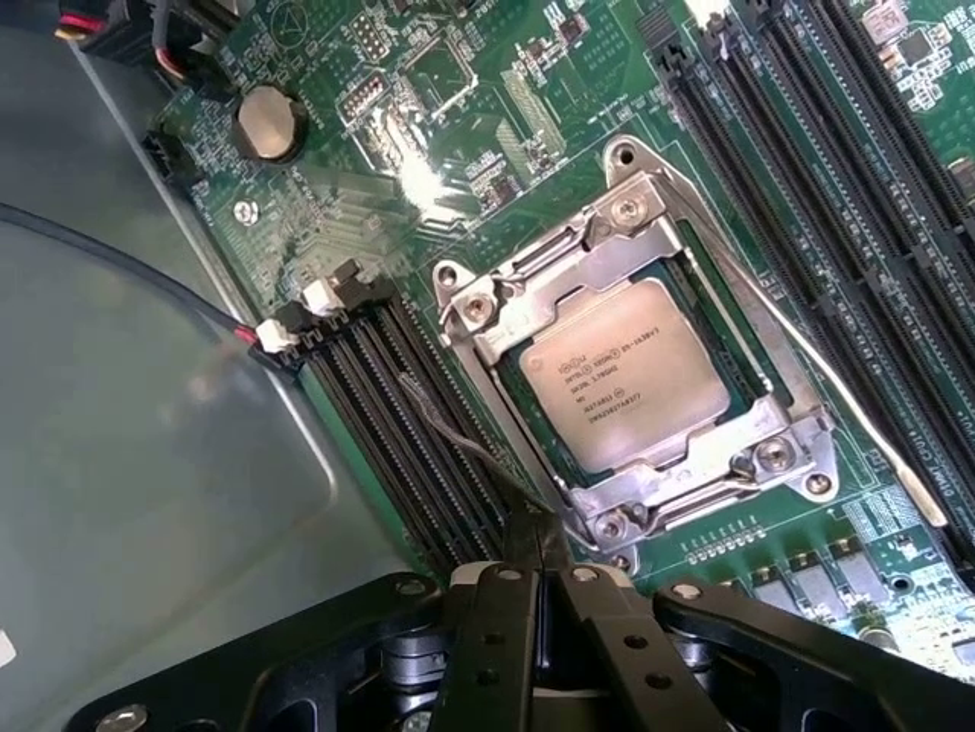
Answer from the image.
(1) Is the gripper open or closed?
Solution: The gripper looks closed, with its fingertips together.
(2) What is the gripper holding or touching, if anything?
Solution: Apparently the thin metal lever
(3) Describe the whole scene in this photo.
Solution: A wrist camera looks down at a green circuit board with a processor sitting in a metal socket frame, with long black memory slots on both sides. A grey metal surface lies to the left with a dark cable crossing it. A black gripper reaches in from the bottom edge, near a thin metal lever beside the socket.
(4) Estimate depth: the cpu at 631,374. Round it.
Solution: I'd estimate 0.15 m.
(5) Wider than 0.028 m? I mean the cpu at 631,374. (Y/N)
Solution: Y.
(6) Which one's nearer, the object at 640,205 or the board at 380,182?
Solution: Looks like the object at 640,205.
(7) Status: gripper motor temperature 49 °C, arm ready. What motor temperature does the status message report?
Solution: The reported gripper motor temperature is 49 °C.
